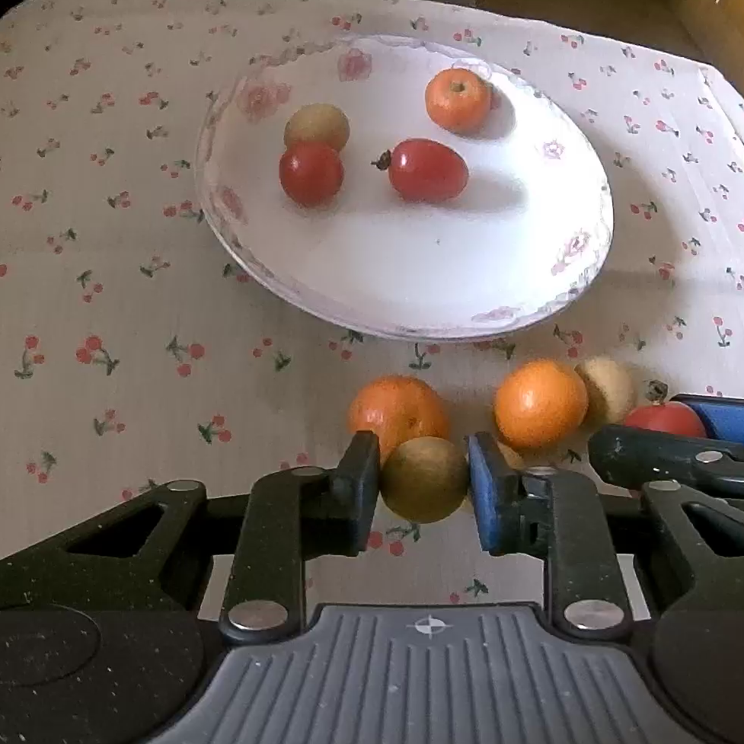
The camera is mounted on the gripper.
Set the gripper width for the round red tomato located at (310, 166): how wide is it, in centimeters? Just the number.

2.8

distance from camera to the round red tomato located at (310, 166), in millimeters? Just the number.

230

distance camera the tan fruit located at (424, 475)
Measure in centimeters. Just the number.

13.7

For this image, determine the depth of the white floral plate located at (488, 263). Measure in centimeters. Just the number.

25.2

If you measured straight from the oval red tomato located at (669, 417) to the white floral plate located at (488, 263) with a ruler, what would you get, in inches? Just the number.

4.5

